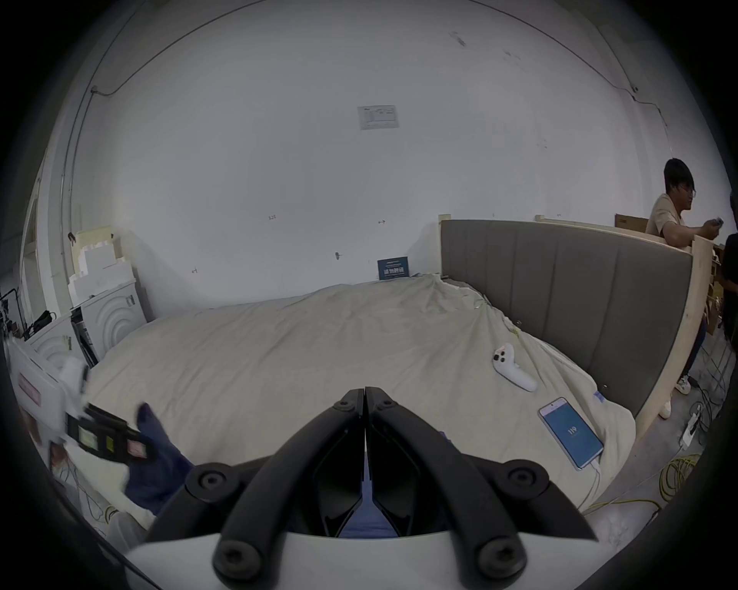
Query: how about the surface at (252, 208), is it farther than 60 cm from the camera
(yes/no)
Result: Yes.
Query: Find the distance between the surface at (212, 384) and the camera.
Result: 47.1 cm.
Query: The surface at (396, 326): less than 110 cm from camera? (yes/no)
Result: Yes.
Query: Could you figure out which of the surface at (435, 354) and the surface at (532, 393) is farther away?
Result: The surface at (435, 354).
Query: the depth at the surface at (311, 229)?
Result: 115.5 cm.
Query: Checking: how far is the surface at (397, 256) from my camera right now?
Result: 124.4 cm.
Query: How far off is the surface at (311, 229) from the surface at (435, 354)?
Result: 95.8 cm.
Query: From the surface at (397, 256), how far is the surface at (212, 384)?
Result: 108.4 cm.
